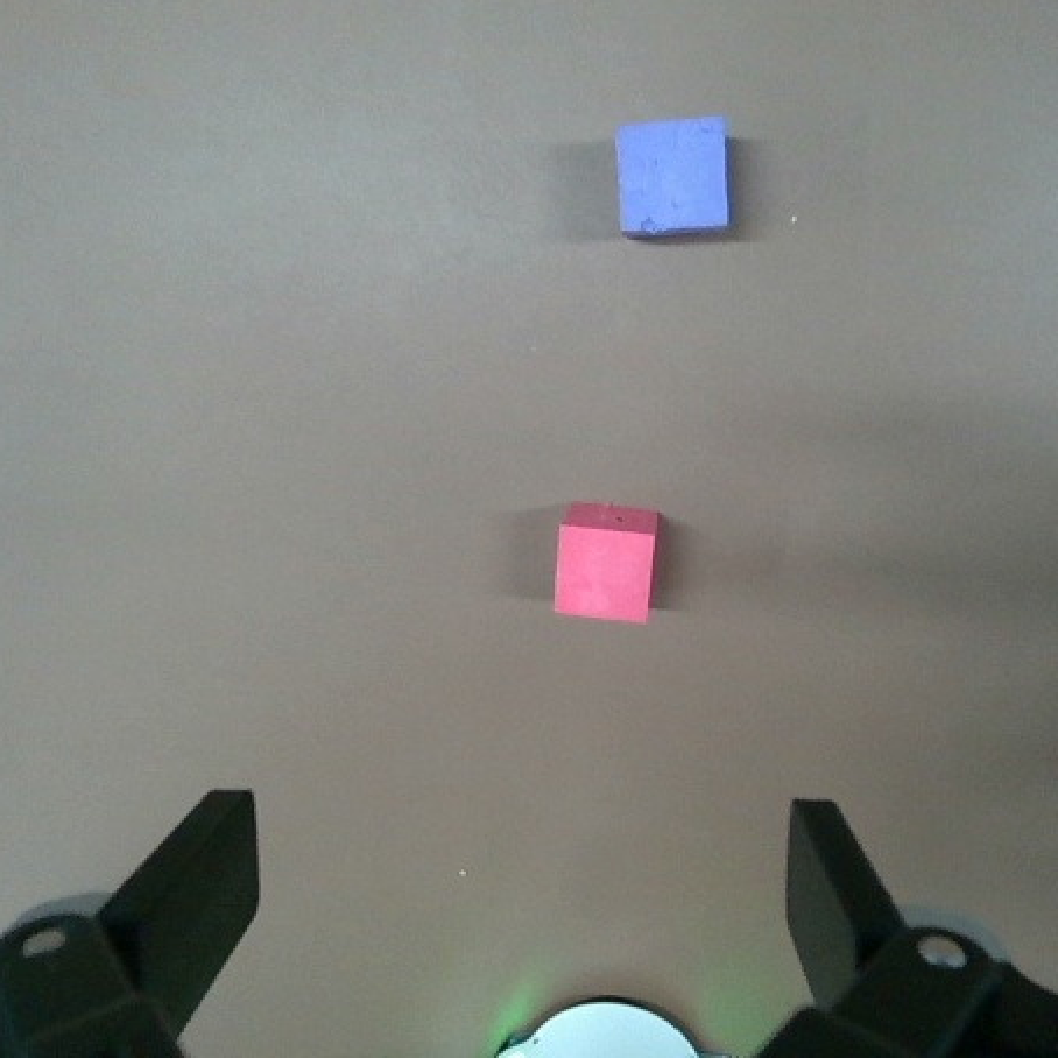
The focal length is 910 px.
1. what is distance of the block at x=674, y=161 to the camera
20 inches
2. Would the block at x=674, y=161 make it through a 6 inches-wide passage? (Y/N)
Y
